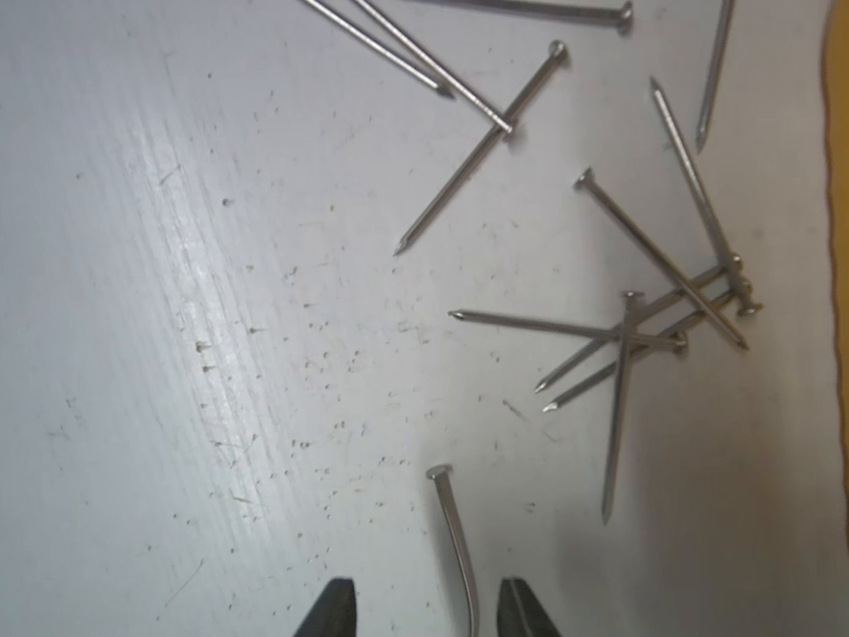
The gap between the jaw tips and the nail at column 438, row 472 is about 1.7 in.
